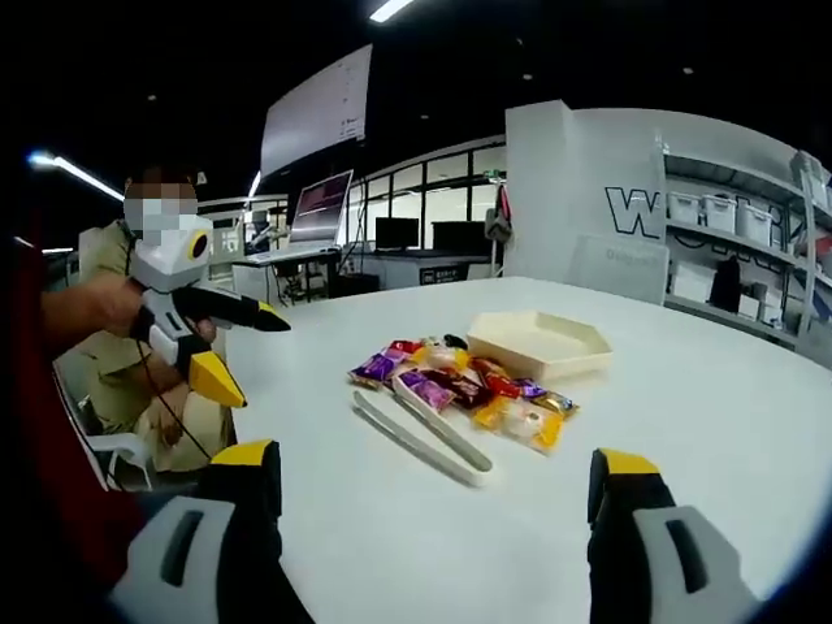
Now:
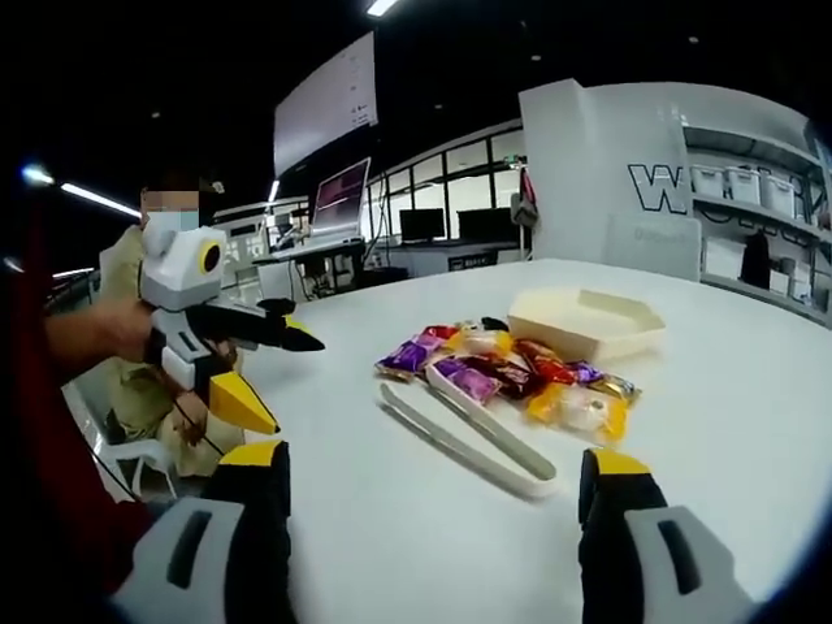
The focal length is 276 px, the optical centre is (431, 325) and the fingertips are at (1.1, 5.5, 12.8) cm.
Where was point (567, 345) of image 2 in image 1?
[517, 364]
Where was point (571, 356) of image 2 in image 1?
[519, 374]
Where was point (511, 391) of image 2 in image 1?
[463, 402]
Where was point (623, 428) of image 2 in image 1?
[556, 437]
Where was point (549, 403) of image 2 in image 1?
[493, 413]
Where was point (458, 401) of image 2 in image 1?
[418, 407]
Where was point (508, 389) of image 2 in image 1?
[461, 400]
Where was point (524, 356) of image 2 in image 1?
[478, 372]
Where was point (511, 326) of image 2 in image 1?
[469, 345]
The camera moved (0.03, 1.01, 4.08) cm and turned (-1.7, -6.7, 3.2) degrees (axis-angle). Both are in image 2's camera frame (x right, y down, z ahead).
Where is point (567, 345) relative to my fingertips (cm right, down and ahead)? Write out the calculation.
In image 1: (517, 364)
Lens distortion: too large to triangulate
Depth ≈ 24.6 cm
Right of the camera ≈ 13.3 cm
Down from the camera ≈ 1.9 cm
From the fingertips = (right, down, depth) - fingertips = (13.3, 1.9, 24.6) - (1.1, 5.5, 12.8) = (12.2, -3.6, 11.8) cm
Between the fingers? no
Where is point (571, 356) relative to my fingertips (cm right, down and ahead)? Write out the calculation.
In image 1: (519, 374)
Lens distortion: too large to triangulate
Depth ≈ 24.7 cm
Right of the camera ≈ 13.9 cm
Down from the camera ≈ 3.1 cm
From the fingertips = (right, down, depth) - fingertips = (13.9, 3.1, 24.7) - (1.1, 5.5, 12.8) = (12.8, -2.4, 11.9) cm
Between the fingers? no
